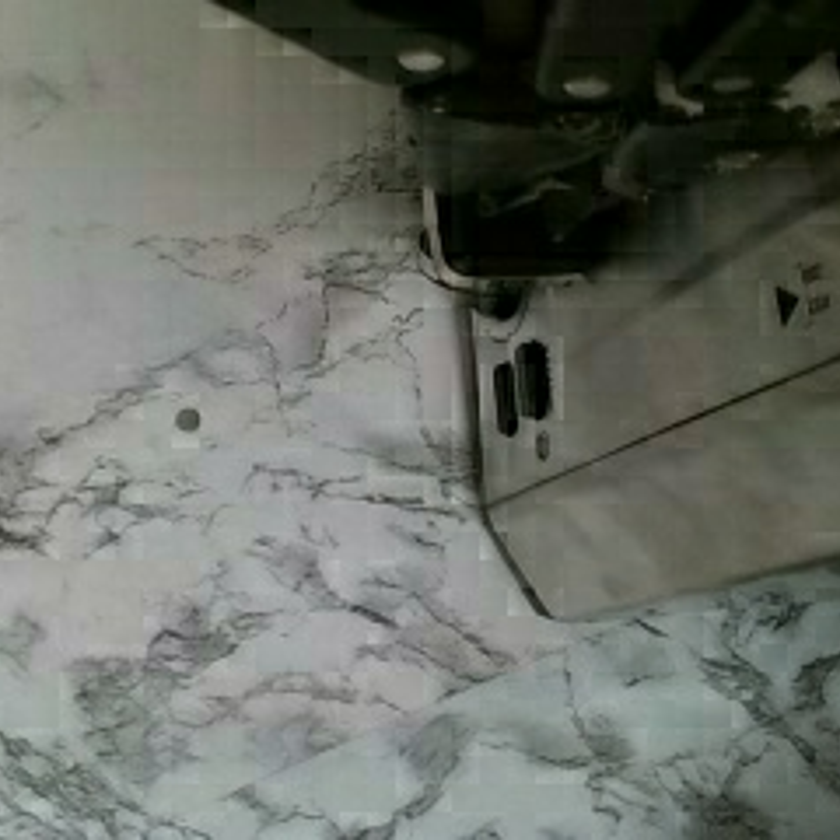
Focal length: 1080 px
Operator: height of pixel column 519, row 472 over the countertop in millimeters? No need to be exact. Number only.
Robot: 50
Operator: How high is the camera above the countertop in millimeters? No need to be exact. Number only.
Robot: 261
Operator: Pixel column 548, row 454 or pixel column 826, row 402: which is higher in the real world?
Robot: pixel column 826, row 402
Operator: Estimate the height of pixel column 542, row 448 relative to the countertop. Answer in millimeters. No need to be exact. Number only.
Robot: 62
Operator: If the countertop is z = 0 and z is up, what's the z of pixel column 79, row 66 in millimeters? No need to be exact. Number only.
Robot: 0
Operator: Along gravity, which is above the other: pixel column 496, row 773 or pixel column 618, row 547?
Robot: pixel column 618, row 547
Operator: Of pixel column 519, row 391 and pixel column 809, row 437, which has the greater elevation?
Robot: pixel column 809, row 437
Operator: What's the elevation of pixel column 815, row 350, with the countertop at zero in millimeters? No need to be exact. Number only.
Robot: 144
